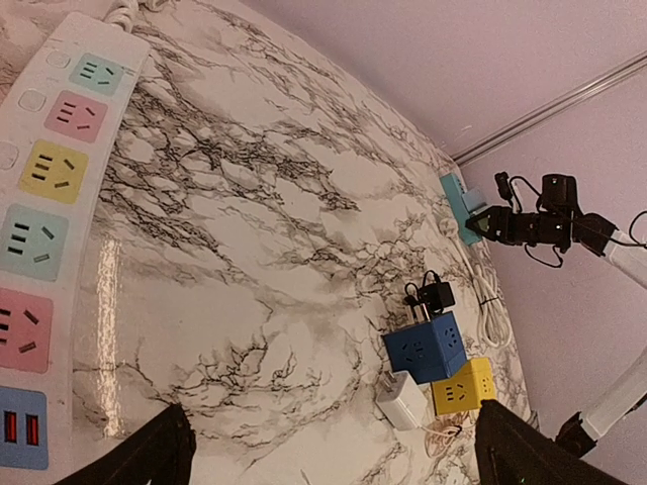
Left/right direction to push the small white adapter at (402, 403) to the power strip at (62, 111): left.
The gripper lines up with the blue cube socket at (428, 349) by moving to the right.
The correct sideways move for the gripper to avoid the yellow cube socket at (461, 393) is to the left.
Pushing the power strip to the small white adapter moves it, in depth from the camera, farther
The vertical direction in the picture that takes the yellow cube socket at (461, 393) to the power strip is up.
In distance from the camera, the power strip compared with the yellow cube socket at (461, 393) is closer.
